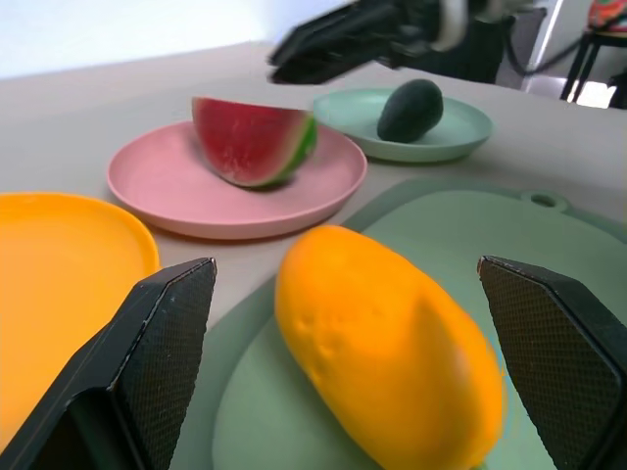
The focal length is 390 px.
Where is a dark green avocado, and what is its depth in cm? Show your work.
Pixel: (409, 108)
Endpoints: (392, 92), (426, 132)
Apparent size = √((426 - 392)² + (132 - 92)²) = 52 px
Real size ≈ 5.2 cm
Depth = focal length × real size / apparent size = 390 × 5.2 / 52 = 39.0 cm
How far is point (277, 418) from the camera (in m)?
0.142
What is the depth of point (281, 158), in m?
0.283
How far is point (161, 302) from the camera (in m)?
0.071
